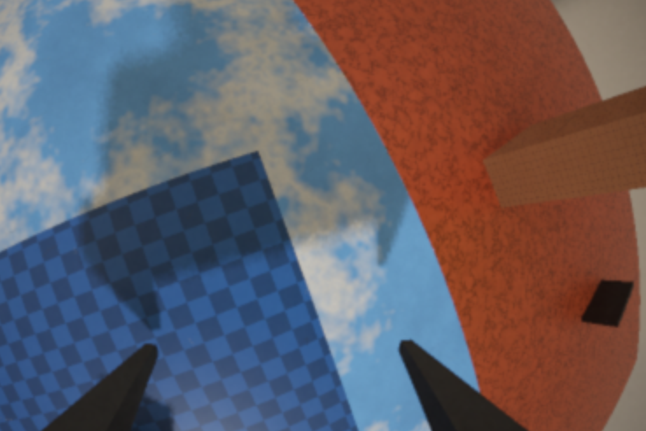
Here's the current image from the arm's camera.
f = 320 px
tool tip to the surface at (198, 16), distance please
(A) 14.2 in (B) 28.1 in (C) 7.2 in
(C) 7.2 in
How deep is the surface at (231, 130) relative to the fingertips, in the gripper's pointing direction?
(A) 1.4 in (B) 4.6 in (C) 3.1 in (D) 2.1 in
(D) 2.1 in
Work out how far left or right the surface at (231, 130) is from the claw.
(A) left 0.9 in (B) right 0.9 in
(A) left 0.9 in
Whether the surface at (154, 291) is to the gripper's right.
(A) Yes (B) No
(B) No
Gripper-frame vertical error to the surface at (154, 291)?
Up 0.7 in
